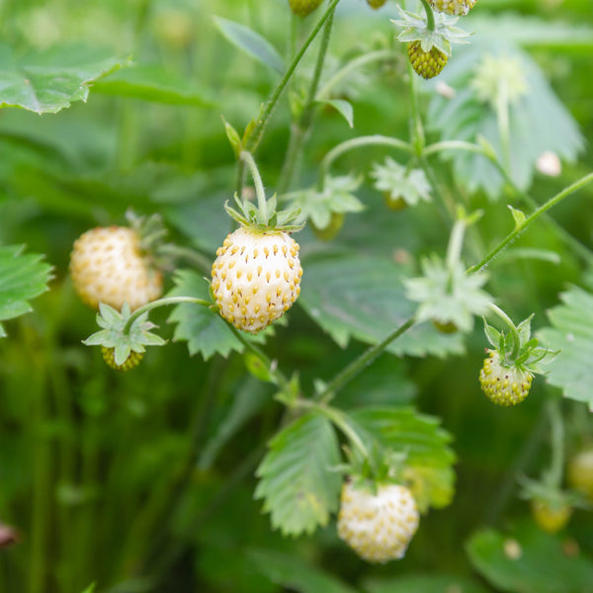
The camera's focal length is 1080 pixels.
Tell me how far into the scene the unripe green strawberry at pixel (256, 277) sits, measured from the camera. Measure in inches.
6.0in.
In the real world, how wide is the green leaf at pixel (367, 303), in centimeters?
1.9cm.
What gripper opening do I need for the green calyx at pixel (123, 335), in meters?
0.010m.
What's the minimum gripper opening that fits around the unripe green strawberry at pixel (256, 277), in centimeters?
1.3cm.
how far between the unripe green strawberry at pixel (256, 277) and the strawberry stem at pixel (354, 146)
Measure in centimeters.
4.1cm.
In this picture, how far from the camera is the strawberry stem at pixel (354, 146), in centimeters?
18.4cm.
